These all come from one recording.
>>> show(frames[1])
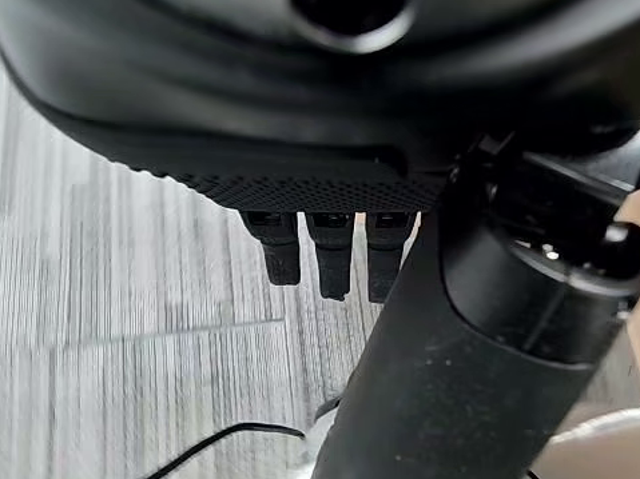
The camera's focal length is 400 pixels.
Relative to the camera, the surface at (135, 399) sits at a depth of 59.1cm.
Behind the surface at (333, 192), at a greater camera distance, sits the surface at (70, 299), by 57.4cm.
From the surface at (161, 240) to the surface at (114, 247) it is 7.0cm.
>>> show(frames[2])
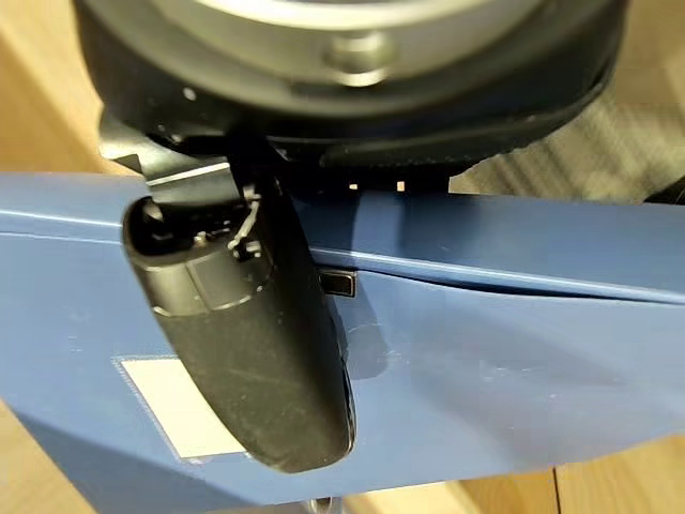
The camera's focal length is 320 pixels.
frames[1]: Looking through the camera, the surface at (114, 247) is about 68.1cm away.
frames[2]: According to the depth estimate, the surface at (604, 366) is 10.6cm from the camera.
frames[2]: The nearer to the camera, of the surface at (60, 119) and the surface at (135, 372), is the surface at (135, 372).
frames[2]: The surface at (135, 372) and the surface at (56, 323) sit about 3.2cm from each other.
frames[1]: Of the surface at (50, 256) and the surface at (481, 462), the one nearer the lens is the surface at (481, 462).
